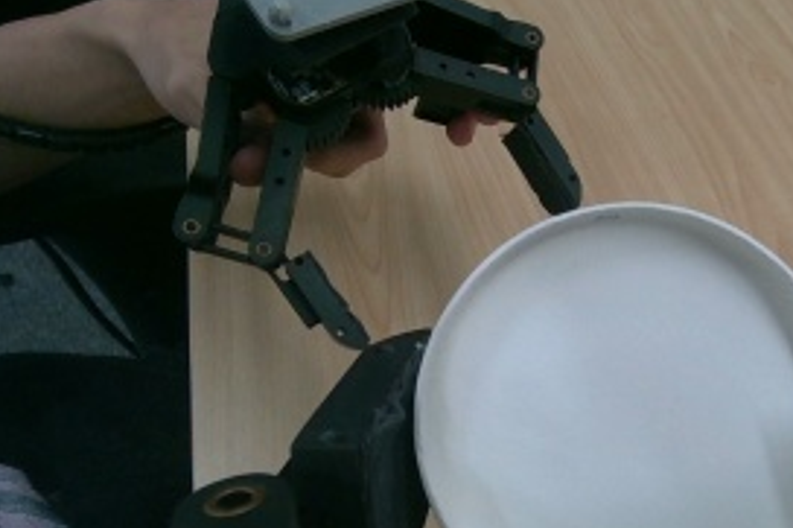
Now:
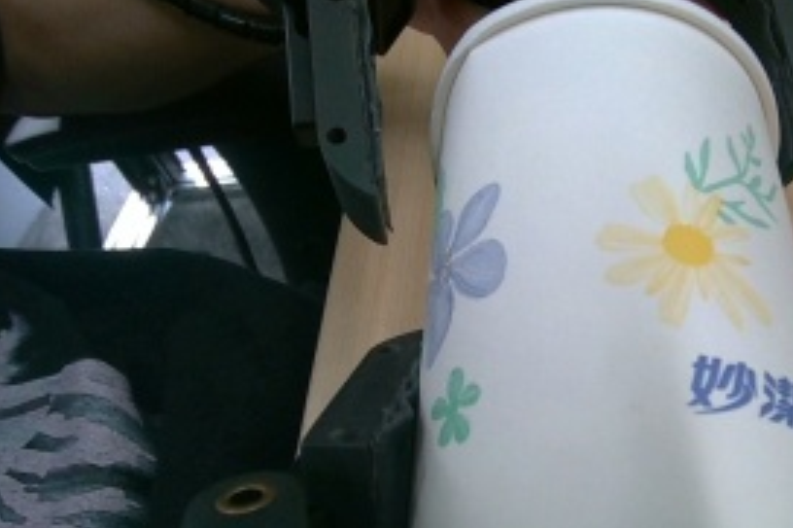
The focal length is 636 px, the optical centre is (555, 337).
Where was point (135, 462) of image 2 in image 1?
out of view
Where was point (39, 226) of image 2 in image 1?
out of view
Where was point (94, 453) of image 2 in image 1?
out of view
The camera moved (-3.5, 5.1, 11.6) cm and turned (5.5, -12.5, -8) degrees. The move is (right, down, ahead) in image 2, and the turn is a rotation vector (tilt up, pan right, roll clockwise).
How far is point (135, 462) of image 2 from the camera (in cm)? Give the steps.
Same point in image 1: out of view, so can't triangulate
Depth ≈ 22.3 cm
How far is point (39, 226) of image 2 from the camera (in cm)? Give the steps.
Same point in image 1: out of view, so can't triangulate
Depth ≈ 106.9 cm
